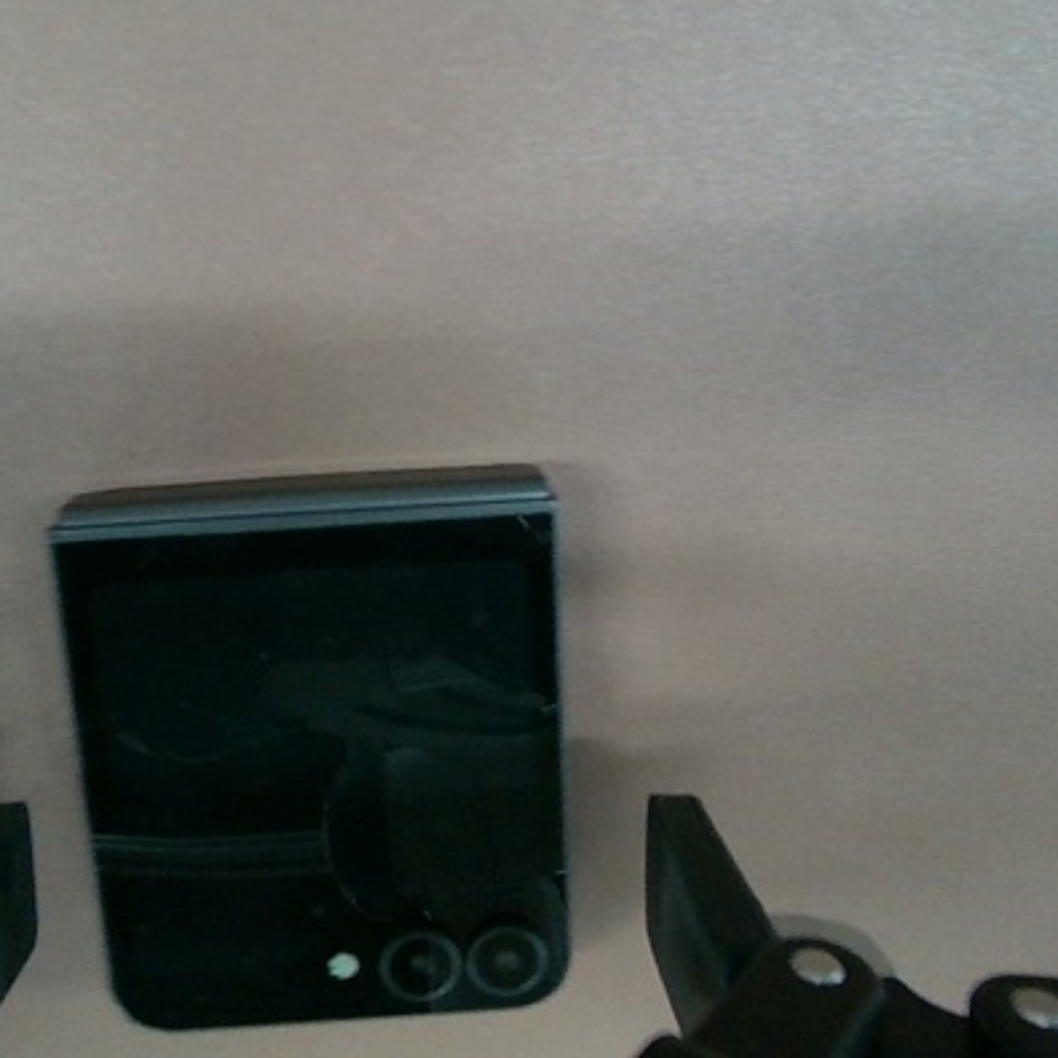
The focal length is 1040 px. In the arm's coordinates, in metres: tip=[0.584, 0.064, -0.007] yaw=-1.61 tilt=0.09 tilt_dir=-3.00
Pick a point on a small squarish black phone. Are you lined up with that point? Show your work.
Small squarish black phone: pixel (314, 751)
Spot straight below the gripper: (344, 819)
Offset right in the image ~ -0.003 m
Offset up in the image ~ 0.018 m
Image right, in the arm's axes = (cos(yaw), sin(yaw)) = (cos(-1.61), sin(-1.61)) = (-0.039, -0.999)
Image up, in the arm's axes = (-sin(yaw), cos(yaw)) = (0.999, -0.039)
Move = offset right * image right + offset up * image up = -0.003 * (-0.039, -0.999) + 0.018 * (0.999, -0.039) = (0.018, 0.002) m
Goal = tip + move = (0.584, 0.064) + (0.018, 0.002) = (0.602, 0.066) m
Length of the move = sqrt(0.018**2 + 0.002**2) = 0.018 m
Lined up (within 0.02 m)? 0.018 < 0.02, so yes
